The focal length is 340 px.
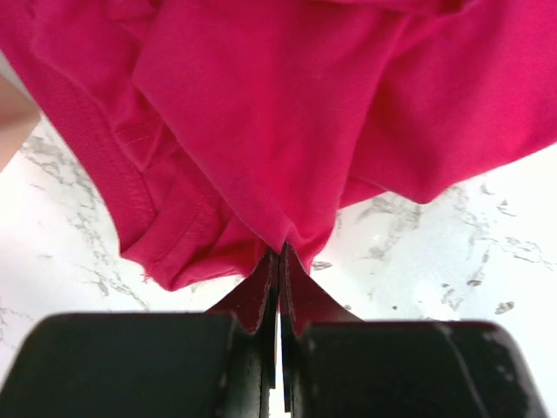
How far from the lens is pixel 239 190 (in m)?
0.15

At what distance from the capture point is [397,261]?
0.18m

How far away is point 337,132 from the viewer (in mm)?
139

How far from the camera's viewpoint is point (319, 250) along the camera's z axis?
0.566 feet

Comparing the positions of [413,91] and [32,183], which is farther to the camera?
[32,183]

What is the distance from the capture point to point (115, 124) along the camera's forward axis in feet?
0.50

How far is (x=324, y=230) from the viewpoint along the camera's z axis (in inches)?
6.33

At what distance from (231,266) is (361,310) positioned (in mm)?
81

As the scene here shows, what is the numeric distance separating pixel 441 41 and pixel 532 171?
76 millimetres

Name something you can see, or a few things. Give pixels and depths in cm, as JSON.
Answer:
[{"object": "cloth", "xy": [278, 113], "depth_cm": 14.0}]

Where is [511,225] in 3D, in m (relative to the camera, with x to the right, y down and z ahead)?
(0.111, 0.008, 0.165)

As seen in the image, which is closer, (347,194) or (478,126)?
(478,126)

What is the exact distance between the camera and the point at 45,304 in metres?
0.24

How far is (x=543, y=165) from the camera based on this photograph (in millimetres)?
150

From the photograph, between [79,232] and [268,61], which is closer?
[268,61]

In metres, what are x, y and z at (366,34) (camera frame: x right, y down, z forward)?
(0.030, -0.064, 0.123)

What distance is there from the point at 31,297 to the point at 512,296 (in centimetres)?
30.4
